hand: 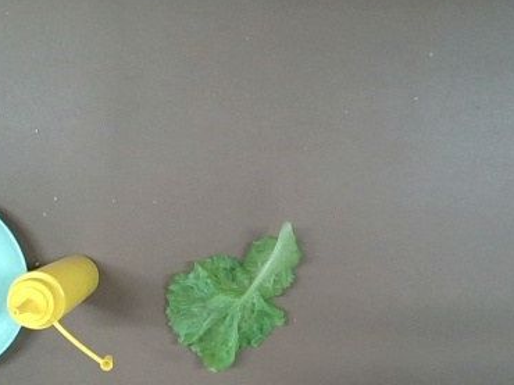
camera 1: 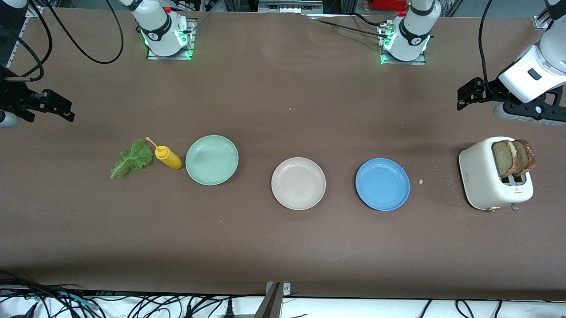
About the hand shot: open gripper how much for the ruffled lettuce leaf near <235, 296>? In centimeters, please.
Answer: 10.0
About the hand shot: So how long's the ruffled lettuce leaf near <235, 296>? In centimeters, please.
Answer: 14.4
